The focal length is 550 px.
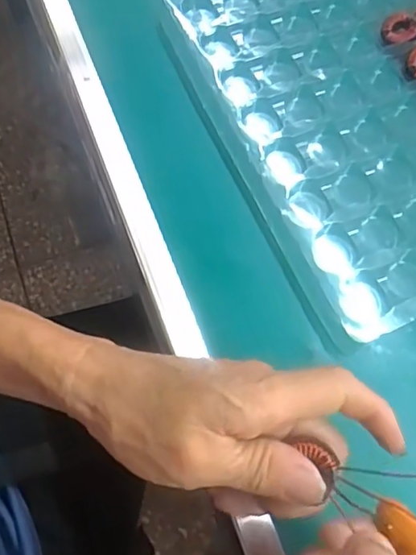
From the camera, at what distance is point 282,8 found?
0.403 m

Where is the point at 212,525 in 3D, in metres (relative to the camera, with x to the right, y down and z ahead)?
(0.007, 0.407, 0.959)

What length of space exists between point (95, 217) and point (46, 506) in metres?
0.731

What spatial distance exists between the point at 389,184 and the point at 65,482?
0.332 m

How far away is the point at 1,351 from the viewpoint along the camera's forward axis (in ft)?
0.909

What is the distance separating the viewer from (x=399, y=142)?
0.378 metres

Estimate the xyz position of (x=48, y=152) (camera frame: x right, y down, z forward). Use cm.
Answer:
(-29.2, -23.2, 98.7)

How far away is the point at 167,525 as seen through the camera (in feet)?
3.153

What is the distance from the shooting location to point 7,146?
3.831ft

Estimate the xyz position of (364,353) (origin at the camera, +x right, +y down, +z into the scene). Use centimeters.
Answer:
(9.3, 4.3, 33.6)

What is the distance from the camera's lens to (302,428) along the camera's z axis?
0.857 ft

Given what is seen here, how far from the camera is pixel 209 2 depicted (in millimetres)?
395

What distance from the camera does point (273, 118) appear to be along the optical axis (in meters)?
0.375

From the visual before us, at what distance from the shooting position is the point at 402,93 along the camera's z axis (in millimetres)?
390
